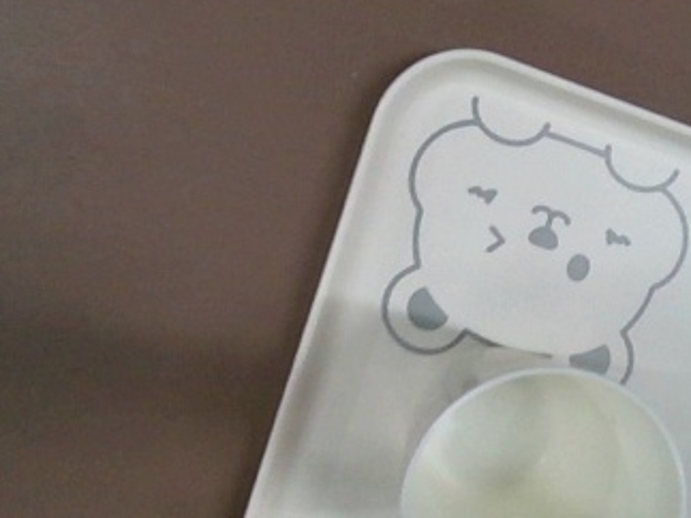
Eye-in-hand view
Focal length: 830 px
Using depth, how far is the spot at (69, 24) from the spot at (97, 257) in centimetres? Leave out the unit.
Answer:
7.7
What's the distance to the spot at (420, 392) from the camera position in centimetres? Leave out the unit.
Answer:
28.9
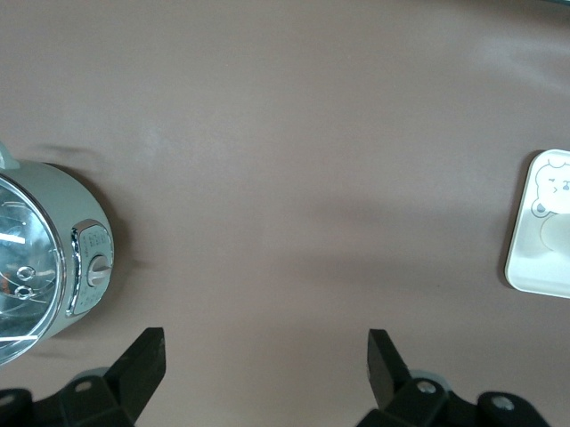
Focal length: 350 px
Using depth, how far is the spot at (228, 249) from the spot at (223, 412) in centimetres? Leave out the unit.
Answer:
26.6
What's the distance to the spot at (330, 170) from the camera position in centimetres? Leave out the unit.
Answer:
51.6
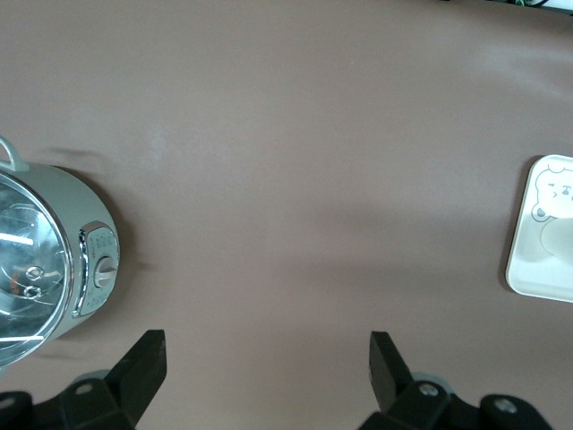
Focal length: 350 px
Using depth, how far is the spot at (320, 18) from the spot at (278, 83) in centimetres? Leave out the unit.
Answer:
11.3
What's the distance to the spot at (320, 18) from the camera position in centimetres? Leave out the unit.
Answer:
50.5
